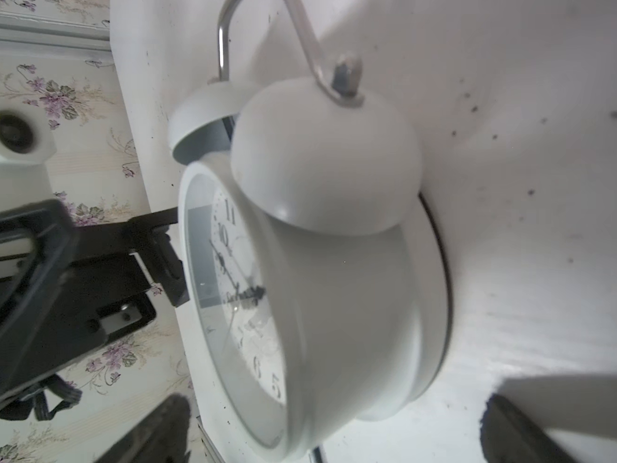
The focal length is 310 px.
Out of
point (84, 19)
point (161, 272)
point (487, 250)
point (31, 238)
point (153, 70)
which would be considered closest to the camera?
point (487, 250)

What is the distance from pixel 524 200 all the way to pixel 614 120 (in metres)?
0.022

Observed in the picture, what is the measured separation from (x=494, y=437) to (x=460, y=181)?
6.6 centimetres

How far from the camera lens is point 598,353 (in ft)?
0.223

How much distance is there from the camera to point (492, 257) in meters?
0.084

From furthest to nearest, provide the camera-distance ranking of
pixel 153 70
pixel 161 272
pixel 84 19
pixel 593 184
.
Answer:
pixel 84 19, pixel 153 70, pixel 161 272, pixel 593 184

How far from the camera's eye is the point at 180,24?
258mm

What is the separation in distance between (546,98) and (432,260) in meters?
0.048

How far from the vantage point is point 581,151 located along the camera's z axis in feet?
0.207

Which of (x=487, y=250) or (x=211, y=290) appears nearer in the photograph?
(x=487, y=250)

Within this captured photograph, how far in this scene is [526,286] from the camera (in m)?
0.078

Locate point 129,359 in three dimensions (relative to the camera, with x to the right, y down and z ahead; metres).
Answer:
(-0.341, 0.230, 0.627)

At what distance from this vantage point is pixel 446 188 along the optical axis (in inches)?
3.59

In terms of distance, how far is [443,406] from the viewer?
0.109 meters

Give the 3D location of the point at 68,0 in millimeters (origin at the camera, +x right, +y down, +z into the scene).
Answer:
(-393, -354, 547)

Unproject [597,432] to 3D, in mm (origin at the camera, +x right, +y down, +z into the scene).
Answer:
(70, 45, 71)

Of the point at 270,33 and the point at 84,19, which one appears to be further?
the point at 84,19

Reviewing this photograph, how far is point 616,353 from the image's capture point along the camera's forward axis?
0.213ft

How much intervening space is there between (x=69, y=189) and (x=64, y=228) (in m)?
0.601

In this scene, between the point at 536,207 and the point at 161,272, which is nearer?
the point at 536,207

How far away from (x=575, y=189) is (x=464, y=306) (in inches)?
1.71

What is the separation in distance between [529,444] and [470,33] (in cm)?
9.2

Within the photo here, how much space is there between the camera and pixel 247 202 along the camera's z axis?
82 millimetres
